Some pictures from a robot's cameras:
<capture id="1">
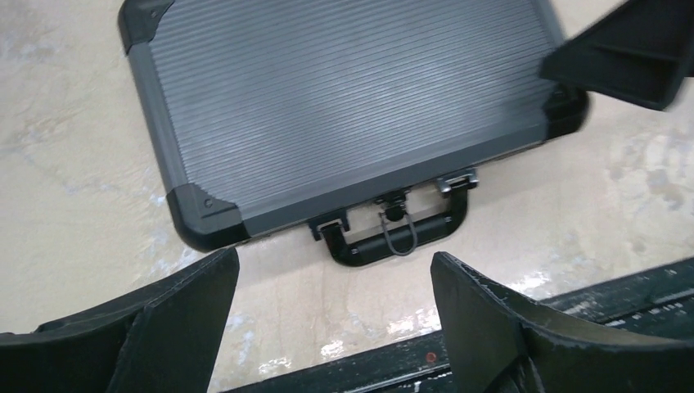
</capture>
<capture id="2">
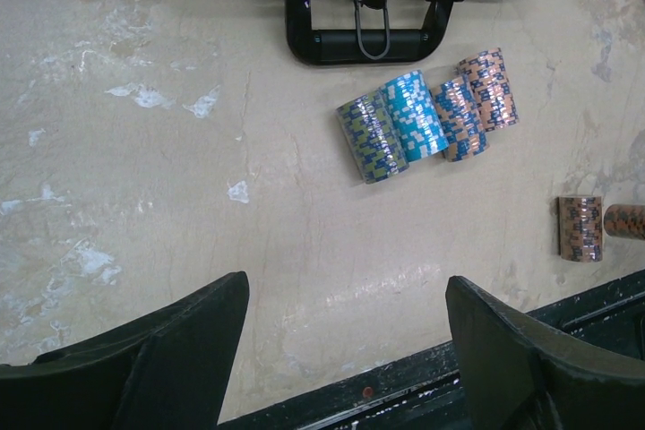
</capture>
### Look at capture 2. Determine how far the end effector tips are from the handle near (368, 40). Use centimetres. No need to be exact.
approximately 23 cm

